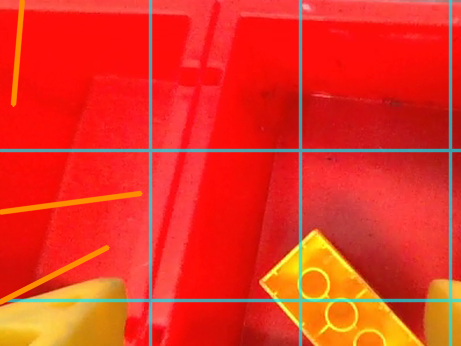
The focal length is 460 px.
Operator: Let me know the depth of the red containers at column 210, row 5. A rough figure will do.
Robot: 174 millimetres.
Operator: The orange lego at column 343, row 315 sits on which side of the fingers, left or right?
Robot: Right.
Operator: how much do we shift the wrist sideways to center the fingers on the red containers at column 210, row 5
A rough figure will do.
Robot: Left: 26 millimetres.
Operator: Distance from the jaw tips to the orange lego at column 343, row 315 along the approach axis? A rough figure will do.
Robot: 62 millimetres.
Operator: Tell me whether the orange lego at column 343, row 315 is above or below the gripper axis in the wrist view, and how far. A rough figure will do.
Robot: Down: 74 millimetres.
